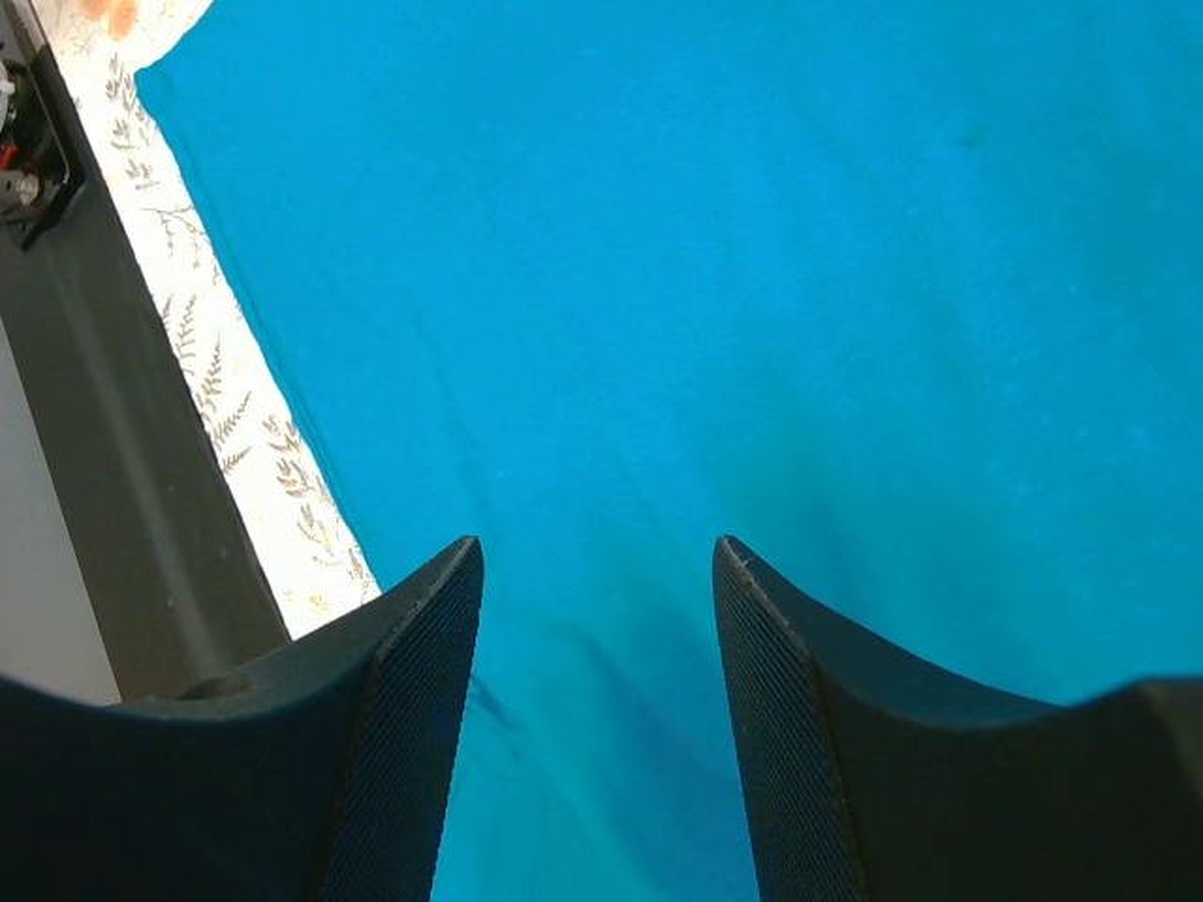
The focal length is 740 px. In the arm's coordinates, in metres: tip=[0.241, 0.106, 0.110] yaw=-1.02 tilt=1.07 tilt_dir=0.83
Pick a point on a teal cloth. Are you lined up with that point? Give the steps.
Teal cloth: at (621, 282)
Going straight down, the gripper lands at: (734, 556)
Gap right in the image ≈ -0.039 m
Gap up in the image ≈ 0.098 m
Image right, in the arm's axes = (cos(yaw), sin(yaw)) = (cos(-1.02), sin(-1.02)) = (0.523, -0.852)
Image up, in the arm's axes = (-sin(yaw), cos(yaw)) = (0.852, 0.523)
Move = gap right × image right + gap up × image up = -0.039 × (0.523, -0.852) + 0.098 × (0.852, 0.523) = (0.063, 0.084) m
Target = tip + move = (0.241, 0.106) + (0.063, 0.084) = (0.304, 0.190) m
Length of the move = √(0.063² + 0.084²) = 0.105 m
Lined up (within 0.02 m)? 0.105 ≥ 0.02, so no
